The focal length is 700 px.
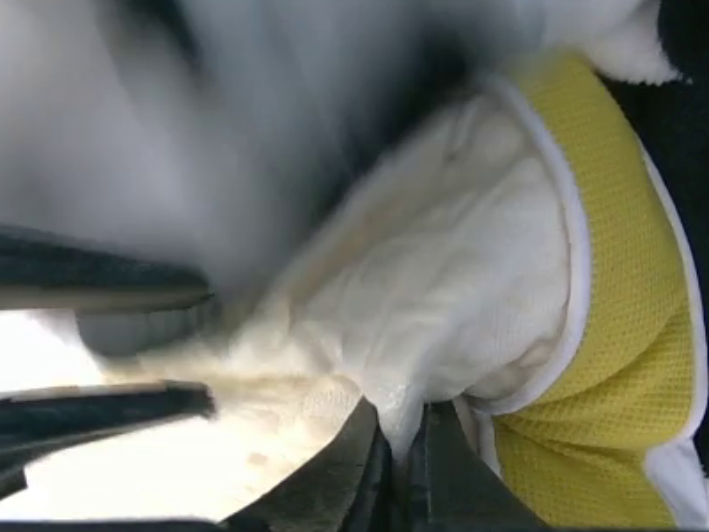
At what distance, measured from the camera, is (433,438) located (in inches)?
4.12

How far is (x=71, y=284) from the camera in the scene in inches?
4.32

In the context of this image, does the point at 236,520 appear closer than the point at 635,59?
Yes

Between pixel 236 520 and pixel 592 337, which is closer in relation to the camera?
pixel 236 520

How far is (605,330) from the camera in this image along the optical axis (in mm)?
107

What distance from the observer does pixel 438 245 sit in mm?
109

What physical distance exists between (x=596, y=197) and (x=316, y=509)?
0.06 metres

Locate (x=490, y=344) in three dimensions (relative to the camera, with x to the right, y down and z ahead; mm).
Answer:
(21, 12, 107)

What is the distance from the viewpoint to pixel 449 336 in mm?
106

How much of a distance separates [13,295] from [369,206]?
56mm

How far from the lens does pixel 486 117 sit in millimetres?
111

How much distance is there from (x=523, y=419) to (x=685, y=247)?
0.04 metres

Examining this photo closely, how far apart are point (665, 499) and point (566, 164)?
0.233ft

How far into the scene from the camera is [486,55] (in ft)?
0.40

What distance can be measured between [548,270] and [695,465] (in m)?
0.06

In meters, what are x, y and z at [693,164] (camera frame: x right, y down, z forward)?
(0.060, -0.018, 0.119)

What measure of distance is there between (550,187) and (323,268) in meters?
0.04

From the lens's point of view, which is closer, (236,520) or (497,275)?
(236,520)

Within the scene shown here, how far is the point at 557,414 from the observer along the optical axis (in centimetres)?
11.6

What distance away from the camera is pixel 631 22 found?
0.387 ft

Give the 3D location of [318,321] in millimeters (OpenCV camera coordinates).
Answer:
(-6, 10, 129)
